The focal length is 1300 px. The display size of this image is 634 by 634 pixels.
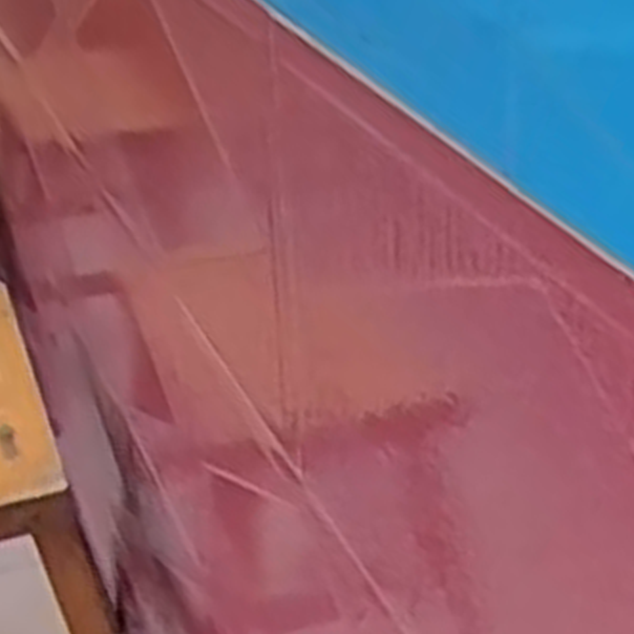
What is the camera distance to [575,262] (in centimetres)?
29.8

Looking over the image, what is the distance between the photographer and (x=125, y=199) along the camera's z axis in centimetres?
126.8

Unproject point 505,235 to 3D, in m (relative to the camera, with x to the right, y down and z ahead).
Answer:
(0.047, -0.020, 0.326)

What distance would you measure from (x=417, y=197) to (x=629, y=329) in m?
0.110

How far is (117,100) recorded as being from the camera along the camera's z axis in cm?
122.7

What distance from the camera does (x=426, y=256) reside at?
0.382 metres

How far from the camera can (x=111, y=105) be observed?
1.225m

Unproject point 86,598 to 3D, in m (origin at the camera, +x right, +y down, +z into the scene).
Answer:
(-0.166, 0.203, 0.931)

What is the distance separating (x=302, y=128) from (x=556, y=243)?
0.174m

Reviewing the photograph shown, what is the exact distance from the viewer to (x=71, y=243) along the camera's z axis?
49.57 inches

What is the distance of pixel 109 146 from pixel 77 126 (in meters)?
0.068

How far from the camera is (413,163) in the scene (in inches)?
14.77

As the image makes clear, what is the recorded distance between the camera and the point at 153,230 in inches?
52.83

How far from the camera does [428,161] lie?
1.204ft

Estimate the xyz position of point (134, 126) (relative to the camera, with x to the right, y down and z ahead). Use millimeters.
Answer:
(-171, -177, 1272)

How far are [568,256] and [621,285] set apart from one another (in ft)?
0.070
